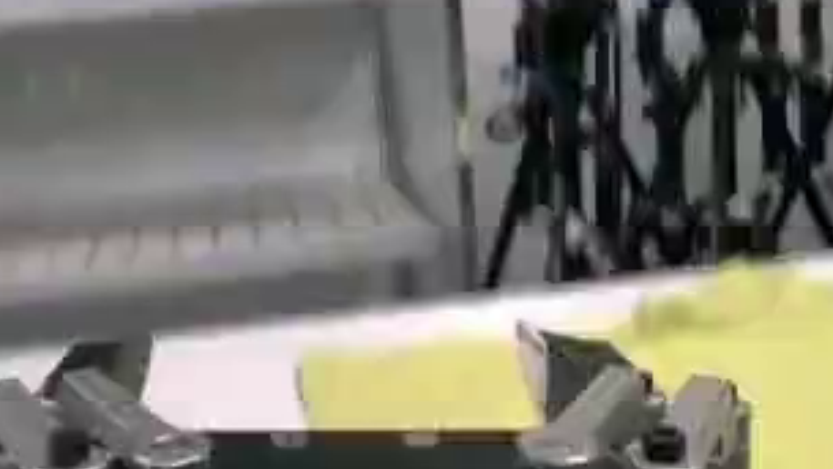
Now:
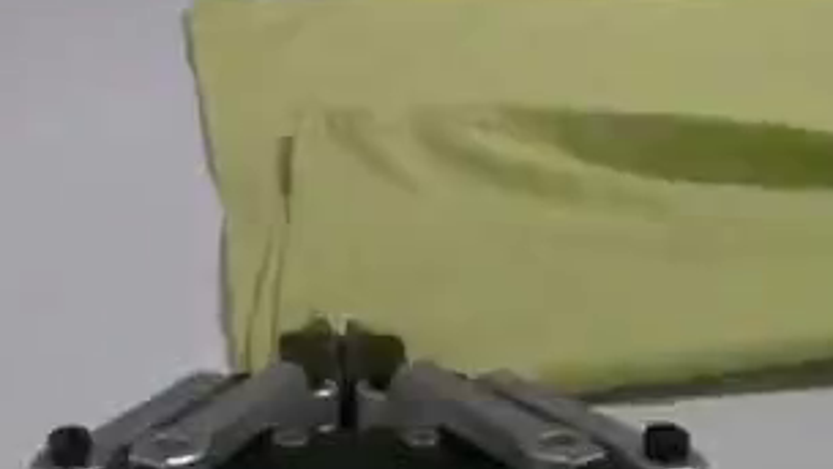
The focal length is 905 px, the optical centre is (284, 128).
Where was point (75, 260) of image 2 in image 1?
out of view
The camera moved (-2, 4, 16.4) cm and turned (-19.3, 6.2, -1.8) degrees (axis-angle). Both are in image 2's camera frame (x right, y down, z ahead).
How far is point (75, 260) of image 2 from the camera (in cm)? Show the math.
Match in image 1: out of view, so can't triangulate
Estimated depth ≈ 27.8 cm
